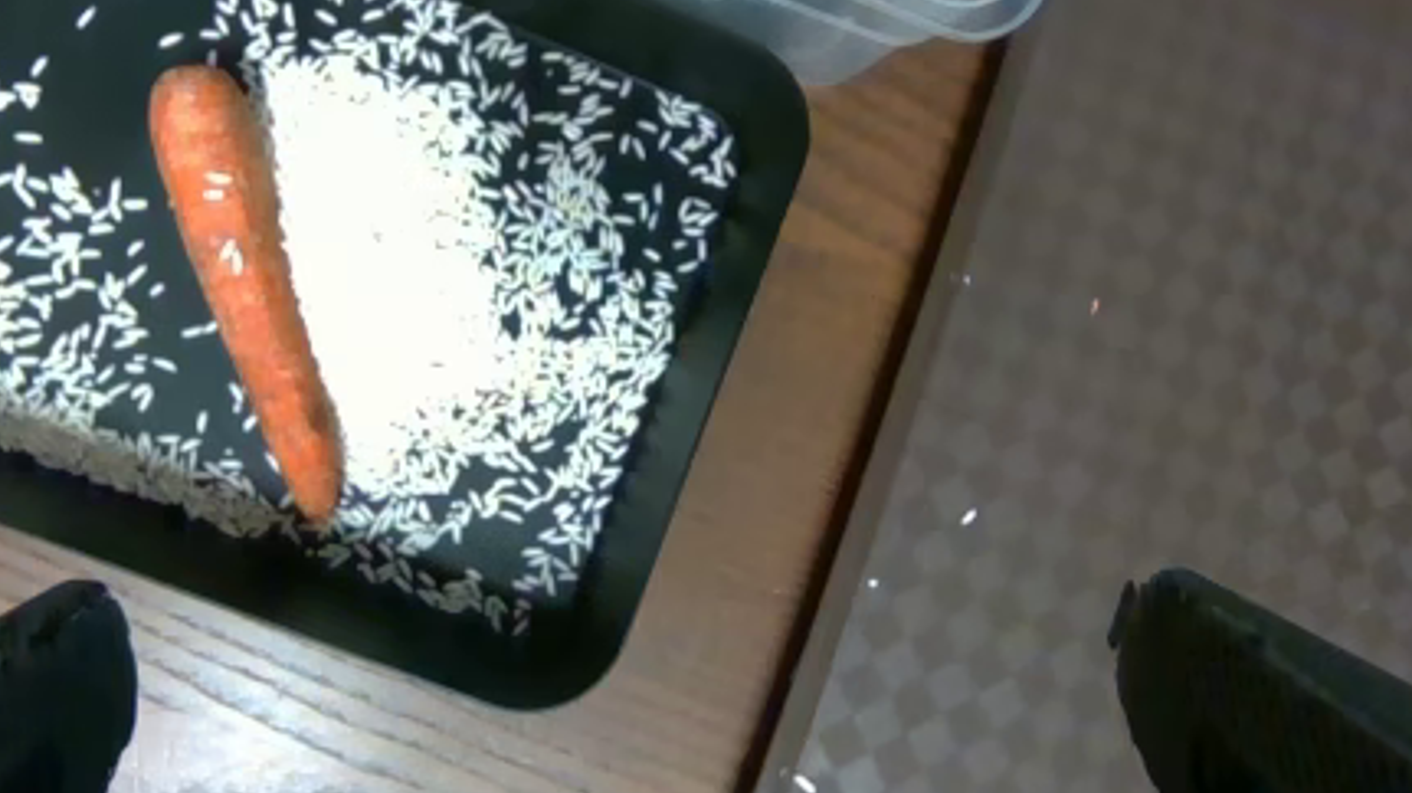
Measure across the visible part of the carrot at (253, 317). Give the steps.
Physical size ≈ 12.3 cm
Opposite edges: (191, 68), (301, 510)
Apparent size = √((301 - 191)² + (510 - 68)²) = 455 px
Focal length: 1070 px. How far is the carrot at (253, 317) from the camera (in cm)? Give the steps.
Depth = focal length × physical size / apparent size = 1070 × 12.3 / 455 = 28.9 cm
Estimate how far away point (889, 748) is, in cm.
31.7
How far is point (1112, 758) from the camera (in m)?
0.33
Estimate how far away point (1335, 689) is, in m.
0.07
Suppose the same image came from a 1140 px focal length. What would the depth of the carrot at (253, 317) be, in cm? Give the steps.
Depth = focal length × physical size / apparent size = 1140 × 12.3 / 455 = 30.8 cm
